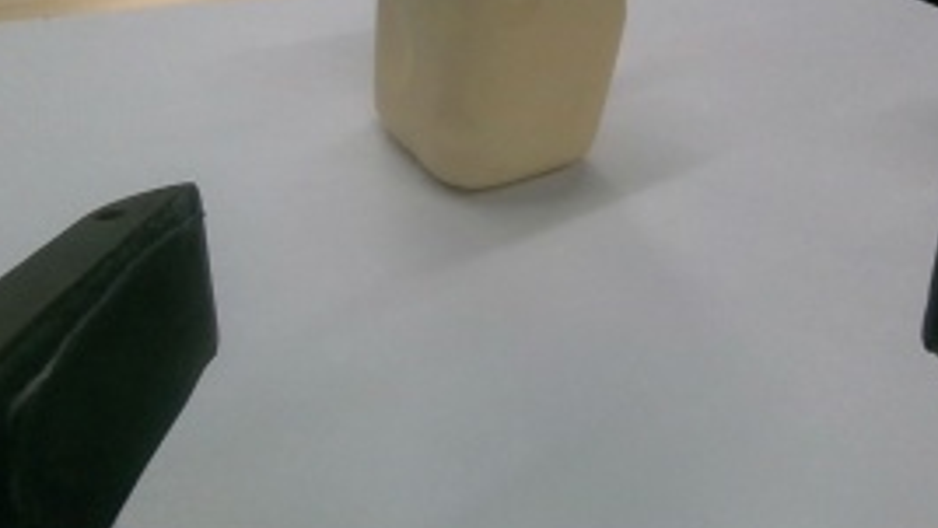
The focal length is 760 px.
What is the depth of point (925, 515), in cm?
21.3
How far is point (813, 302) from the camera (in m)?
0.28
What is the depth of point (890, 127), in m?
0.41
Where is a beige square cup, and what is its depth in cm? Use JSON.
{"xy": [502, 5], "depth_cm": 26.1}
